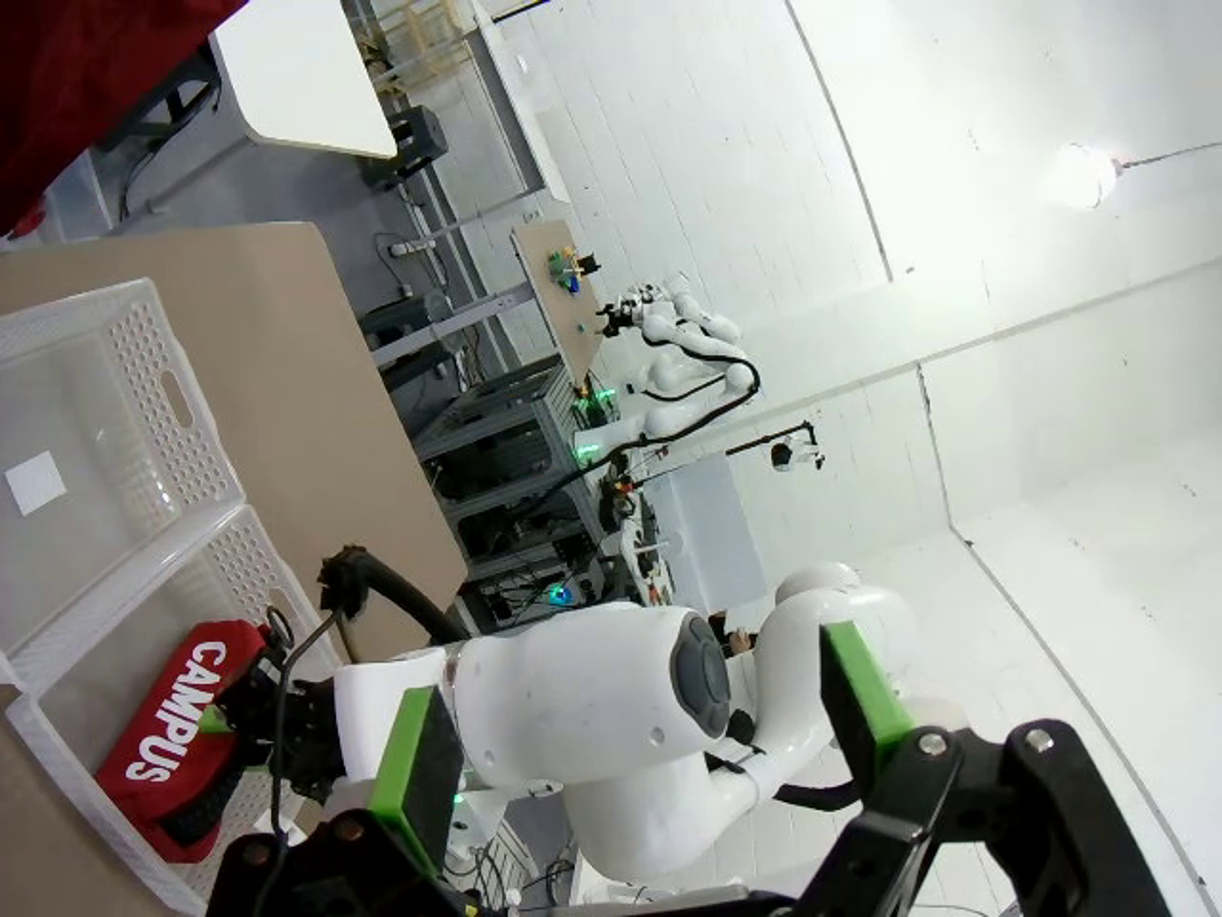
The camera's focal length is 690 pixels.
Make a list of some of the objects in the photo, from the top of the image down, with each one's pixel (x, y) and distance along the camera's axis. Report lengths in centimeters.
- white table: [497, 63], 279.4 cm
- white table: [293, 73], 93.5 cm
- black chair: [419, 134], 299.5 cm
- light bulb: [1081, 176], 292.2 cm
- white plastic basket: [100, 383], 47.2 cm
- white paper square: [37, 482], 38.5 cm
- white table: [716, 566], 300.9 cm
- white plastic basket: [71, 725], 35.3 cm

